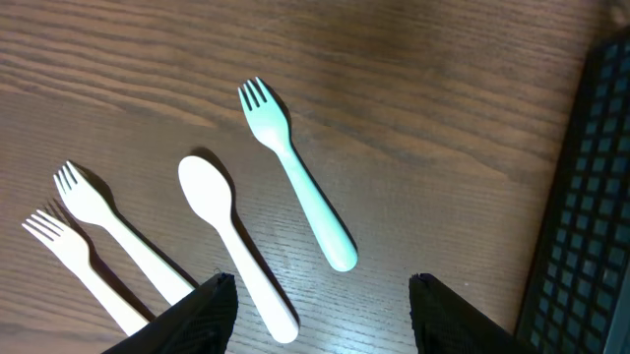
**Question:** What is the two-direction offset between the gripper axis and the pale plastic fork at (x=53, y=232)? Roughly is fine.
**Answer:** Left 0.21 meters, then down 0.08 meters.

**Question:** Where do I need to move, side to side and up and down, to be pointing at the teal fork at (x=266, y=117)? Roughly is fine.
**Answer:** Left 0.04 meters, then up 0.01 meters.

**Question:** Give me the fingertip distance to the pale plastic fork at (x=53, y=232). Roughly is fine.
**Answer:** 0.26 meters.

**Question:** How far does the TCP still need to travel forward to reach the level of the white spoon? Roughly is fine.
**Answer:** 0.14 meters.

